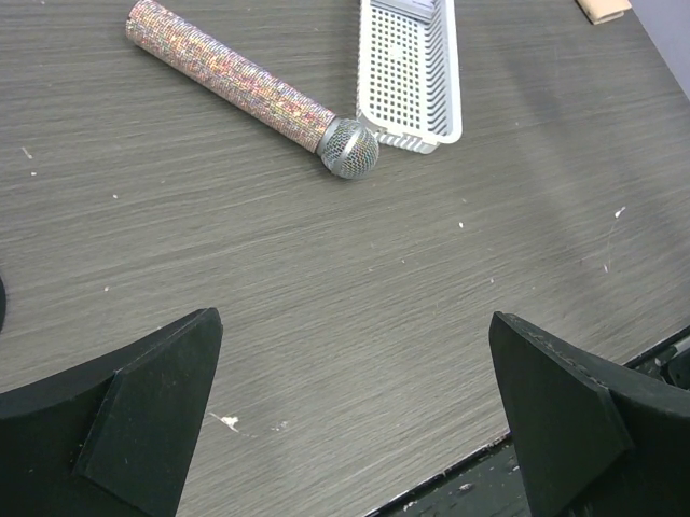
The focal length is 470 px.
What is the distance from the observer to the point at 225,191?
0.387 m

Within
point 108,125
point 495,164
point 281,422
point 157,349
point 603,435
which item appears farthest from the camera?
point 495,164

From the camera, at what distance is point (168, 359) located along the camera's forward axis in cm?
11.1

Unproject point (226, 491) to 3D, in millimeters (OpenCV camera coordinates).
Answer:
(-79, 156, 312)

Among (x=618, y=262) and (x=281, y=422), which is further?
(x=618, y=262)

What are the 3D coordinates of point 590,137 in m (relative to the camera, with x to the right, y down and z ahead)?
(0.310, -0.153, 0.575)

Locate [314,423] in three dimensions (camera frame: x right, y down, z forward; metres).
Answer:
(-0.022, 0.123, 0.345)

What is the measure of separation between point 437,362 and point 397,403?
5.2 centimetres

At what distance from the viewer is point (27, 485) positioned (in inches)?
2.56

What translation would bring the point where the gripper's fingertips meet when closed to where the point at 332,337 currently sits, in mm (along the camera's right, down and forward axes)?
(-12, 45, 224)

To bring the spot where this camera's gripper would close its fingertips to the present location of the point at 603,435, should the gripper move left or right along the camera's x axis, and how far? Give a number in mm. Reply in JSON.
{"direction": "right", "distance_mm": 42}

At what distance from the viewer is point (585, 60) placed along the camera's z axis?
631 millimetres

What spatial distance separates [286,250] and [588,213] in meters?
0.359

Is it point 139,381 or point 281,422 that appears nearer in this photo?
point 139,381

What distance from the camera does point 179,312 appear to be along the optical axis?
342 millimetres

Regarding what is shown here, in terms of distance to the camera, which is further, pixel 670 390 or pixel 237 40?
pixel 237 40

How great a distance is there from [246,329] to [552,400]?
0.282 metres

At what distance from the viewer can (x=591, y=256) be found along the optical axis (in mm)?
502

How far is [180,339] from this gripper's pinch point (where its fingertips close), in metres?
0.054

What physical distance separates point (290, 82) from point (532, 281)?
0.308 m

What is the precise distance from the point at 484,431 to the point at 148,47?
42.6 cm

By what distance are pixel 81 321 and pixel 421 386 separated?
0.844 ft

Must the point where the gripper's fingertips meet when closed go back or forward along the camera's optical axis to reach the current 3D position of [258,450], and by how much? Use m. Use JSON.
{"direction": "forward", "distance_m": 0.178}

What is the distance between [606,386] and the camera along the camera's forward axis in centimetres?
8.0

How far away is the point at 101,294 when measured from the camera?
33.0 centimetres

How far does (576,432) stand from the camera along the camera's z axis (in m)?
0.088

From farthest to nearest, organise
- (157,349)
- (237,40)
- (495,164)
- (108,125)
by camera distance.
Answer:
1. (495,164)
2. (237,40)
3. (108,125)
4. (157,349)
